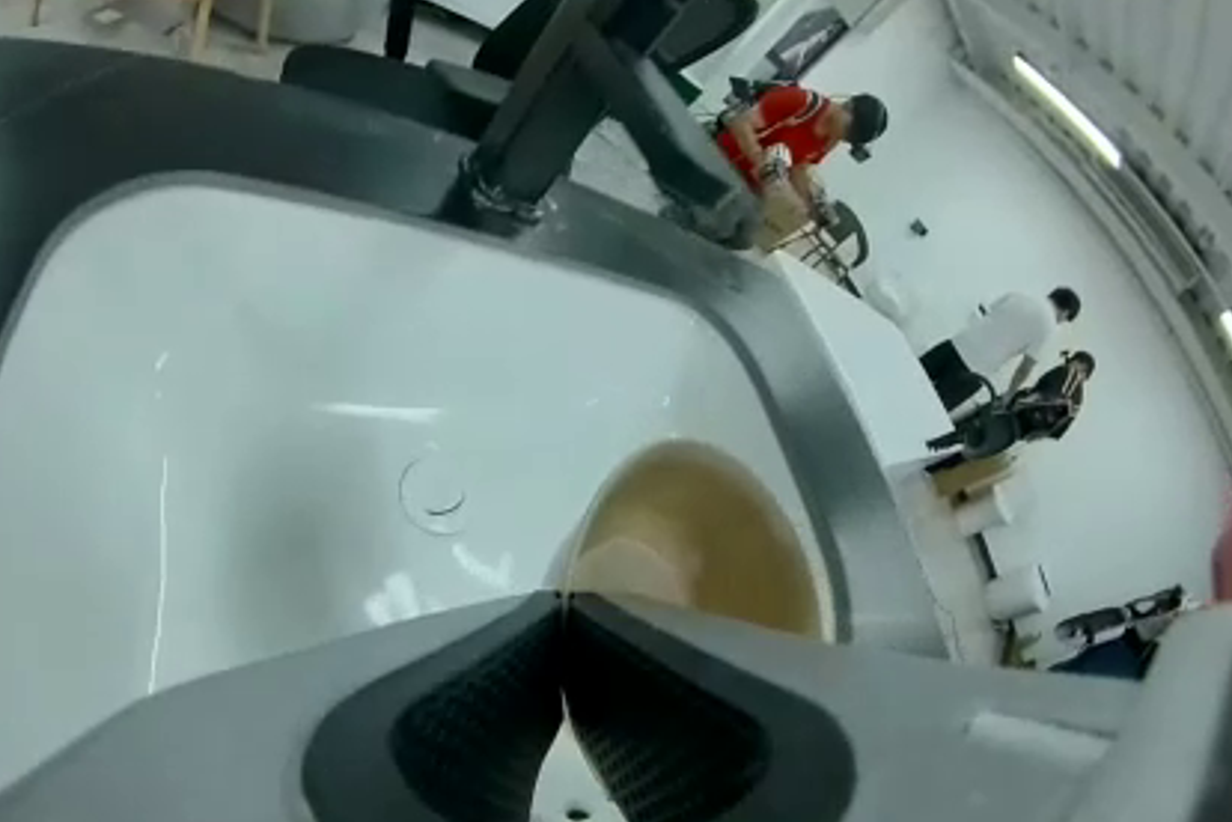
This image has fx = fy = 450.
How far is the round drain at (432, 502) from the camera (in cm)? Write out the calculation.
Real span ≈ 5.4 cm
Endpoints: (432, 454), (432, 531)
Span in pixels = 531 − 454 = 77 px
Distance = focal length × real span / span in pixels = 450 × 5.4 / 77 = 31.6 cm
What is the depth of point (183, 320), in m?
0.195
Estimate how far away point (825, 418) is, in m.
0.389
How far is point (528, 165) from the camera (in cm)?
24.5
